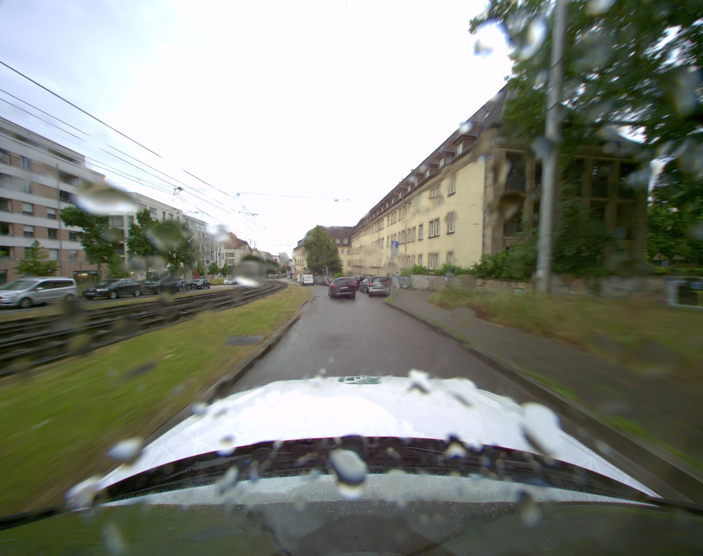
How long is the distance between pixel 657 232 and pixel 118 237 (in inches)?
2997

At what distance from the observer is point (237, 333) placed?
21.1 ft

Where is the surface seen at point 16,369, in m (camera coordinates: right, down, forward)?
(-5.19, 1.41, 4.01)

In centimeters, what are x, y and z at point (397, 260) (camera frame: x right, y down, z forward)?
(686, -259, 4360)

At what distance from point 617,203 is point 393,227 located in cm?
2799

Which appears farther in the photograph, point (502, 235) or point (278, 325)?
point (502, 235)

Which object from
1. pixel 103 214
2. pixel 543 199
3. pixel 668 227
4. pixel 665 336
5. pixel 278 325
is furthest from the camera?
pixel 668 227

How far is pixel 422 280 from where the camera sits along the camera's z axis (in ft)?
79.4

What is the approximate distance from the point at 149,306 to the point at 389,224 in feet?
128

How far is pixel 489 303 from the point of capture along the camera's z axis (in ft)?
26.7

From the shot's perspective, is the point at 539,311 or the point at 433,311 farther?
the point at 433,311

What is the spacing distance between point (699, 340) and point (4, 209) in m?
57.7

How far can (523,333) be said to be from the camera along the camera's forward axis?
576cm

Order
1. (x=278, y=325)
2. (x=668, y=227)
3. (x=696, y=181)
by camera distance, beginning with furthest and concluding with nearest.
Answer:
(x=668, y=227) → (x=696, y=181) → (x=278, y=325)

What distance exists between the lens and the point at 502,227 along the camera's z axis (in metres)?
20.6

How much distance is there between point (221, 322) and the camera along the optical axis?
7837mm

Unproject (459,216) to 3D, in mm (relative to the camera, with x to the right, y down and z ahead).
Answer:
(9845, -5688, 25210)

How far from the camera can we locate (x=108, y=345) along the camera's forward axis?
544 cm

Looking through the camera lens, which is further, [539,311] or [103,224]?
[103,224]

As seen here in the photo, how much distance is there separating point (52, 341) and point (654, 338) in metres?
12.2

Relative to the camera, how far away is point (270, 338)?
20.1ft

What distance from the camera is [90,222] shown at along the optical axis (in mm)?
22443

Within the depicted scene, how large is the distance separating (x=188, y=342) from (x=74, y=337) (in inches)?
176
